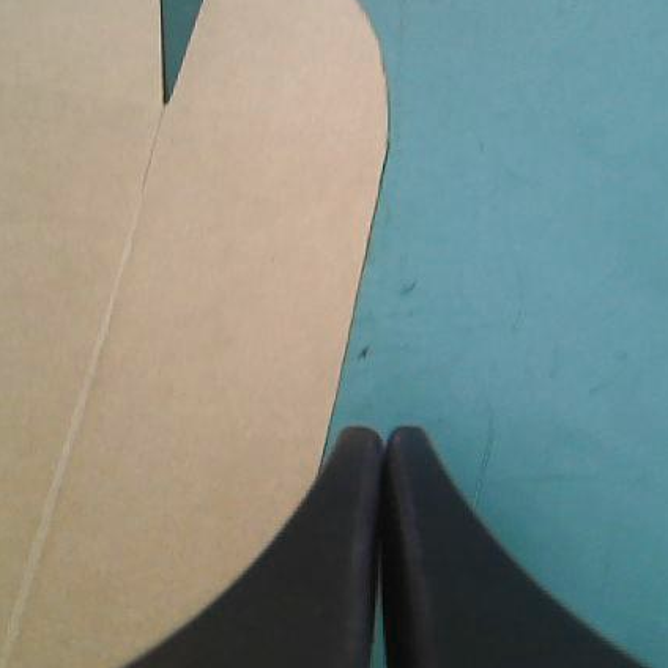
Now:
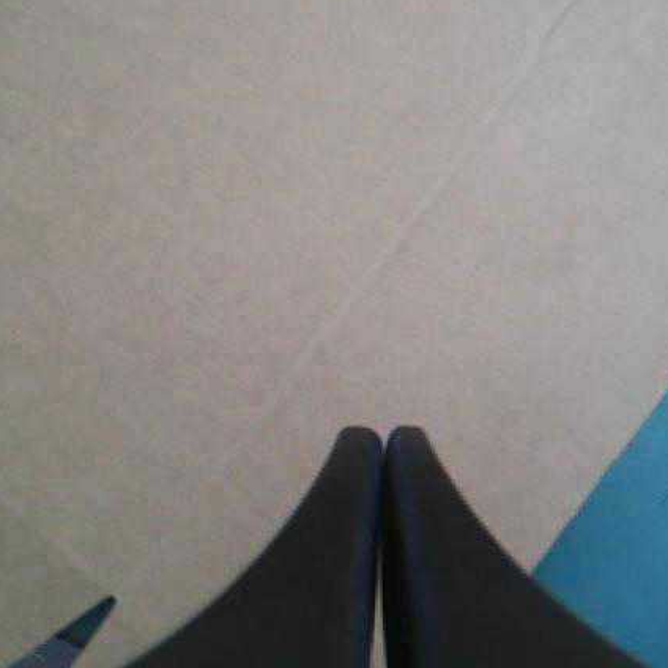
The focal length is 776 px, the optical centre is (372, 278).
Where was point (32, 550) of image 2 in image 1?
out of view
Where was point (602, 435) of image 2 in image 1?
hidden
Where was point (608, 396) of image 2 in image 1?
hidden
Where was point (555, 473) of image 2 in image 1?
hidden
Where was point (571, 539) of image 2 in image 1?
hidden
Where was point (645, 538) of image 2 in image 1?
hidden
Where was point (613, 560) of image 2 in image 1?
hidden
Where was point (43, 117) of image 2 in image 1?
out of view
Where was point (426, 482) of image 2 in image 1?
on the gripper
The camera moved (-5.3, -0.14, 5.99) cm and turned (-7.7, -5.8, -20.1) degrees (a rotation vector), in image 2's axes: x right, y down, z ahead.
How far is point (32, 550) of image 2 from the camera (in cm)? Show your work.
In image 1: out of view, so can't triangulate
Depth: about 26.0 cm
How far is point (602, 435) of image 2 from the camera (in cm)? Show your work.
In image 1: hidden, so can't triangulate
Depth: about 24.8 cm
